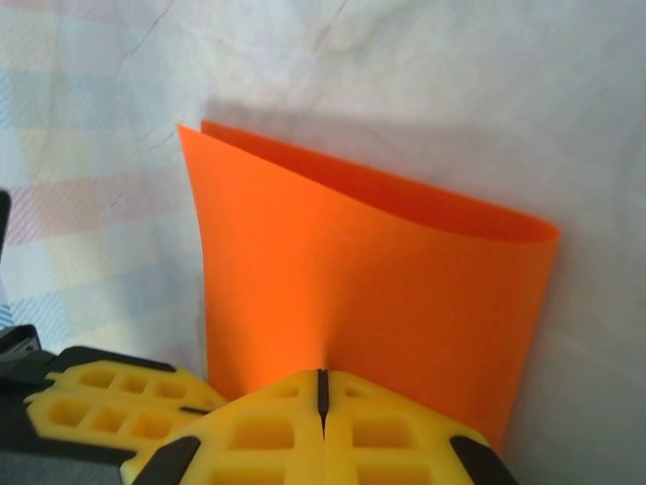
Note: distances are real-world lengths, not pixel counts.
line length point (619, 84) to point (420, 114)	0.027 m
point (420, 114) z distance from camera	0.065 m
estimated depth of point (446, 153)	0.064 m
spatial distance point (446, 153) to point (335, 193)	0.023 m
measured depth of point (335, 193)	0.078 m
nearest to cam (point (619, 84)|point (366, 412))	Point (619, 84)
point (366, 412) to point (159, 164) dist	0.106 m
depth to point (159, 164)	0.134 m
